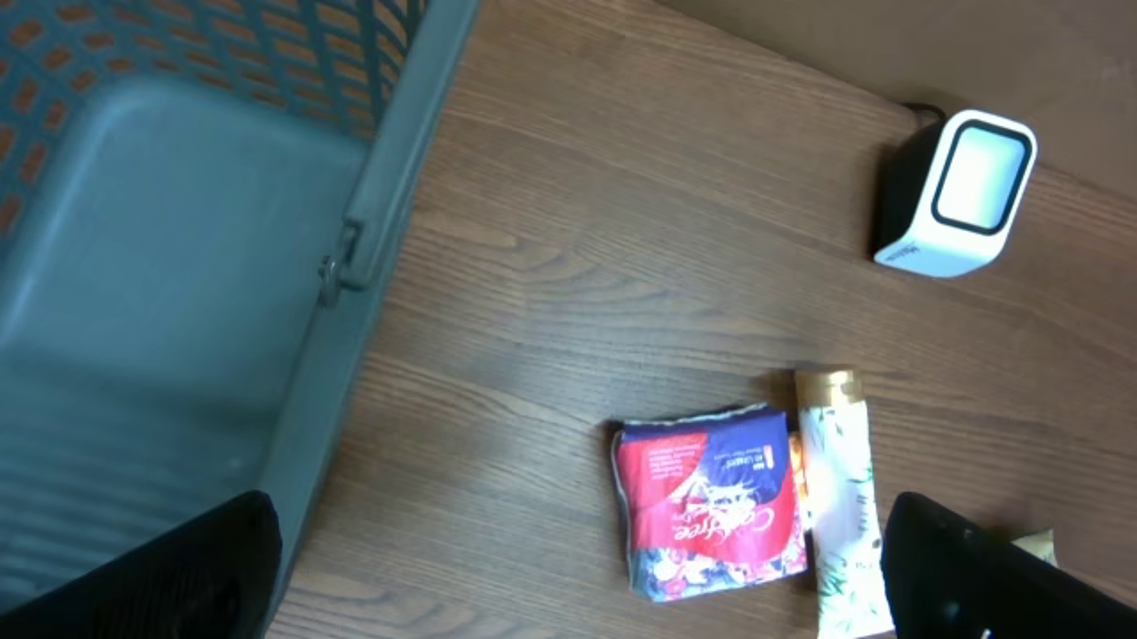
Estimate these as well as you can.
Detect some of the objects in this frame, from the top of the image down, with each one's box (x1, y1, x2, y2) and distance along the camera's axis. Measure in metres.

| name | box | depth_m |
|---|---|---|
| blue-gray plastic basket | [0, 0, 478, 612] | 0.404 |
| white and black speaker | [872, 110, 1038, 277] | 0.467 |
| white floral tube | [796, 369, 894, 639] | 0.432 |
| pink and purple packet | [613, 406, 807, 602] | 0.410 |

